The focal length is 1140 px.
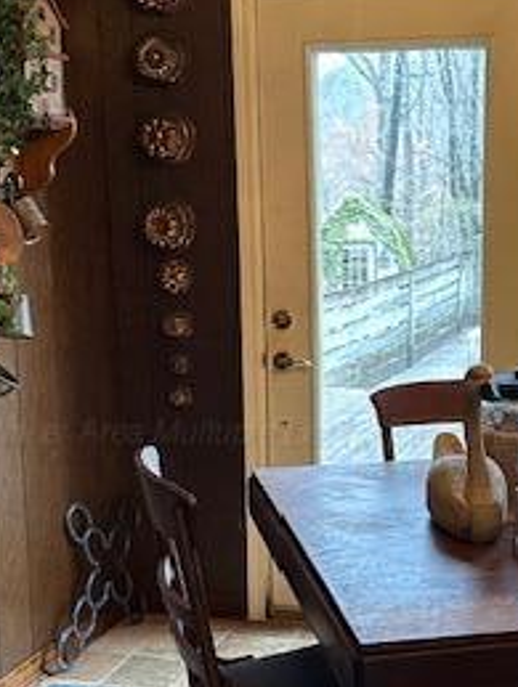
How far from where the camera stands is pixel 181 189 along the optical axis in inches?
149

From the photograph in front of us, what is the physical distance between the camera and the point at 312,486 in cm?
259

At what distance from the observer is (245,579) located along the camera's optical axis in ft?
12.9

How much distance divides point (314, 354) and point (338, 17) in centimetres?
105

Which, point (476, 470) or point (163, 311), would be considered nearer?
point (476, 470)

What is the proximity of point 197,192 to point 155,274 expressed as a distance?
31cm

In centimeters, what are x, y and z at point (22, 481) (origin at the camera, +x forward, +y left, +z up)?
(345, 69, -41)

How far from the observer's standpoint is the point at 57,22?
3.30m

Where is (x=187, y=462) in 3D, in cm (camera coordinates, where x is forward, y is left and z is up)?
(390, 24, -41)

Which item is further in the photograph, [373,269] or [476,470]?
[373,269]

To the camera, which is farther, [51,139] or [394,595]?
[51,139]

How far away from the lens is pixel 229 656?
11.9 feet

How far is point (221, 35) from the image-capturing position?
369cm

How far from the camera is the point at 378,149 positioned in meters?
3.59

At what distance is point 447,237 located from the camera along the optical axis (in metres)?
3.56

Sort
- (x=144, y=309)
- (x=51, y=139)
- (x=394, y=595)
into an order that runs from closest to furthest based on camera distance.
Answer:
(x=394, y=595) < (x=51, y=139) < (x=144, y=309)

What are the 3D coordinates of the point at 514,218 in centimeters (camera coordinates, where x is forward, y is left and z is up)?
(347, -78, 38)

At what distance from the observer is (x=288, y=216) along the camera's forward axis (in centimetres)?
370

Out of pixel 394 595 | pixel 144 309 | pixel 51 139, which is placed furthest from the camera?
pixel 144 309

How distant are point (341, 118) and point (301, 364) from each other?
792 mm

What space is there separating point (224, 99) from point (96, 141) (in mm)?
441

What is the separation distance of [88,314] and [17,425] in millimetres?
509

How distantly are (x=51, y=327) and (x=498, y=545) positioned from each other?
1870 millimetres
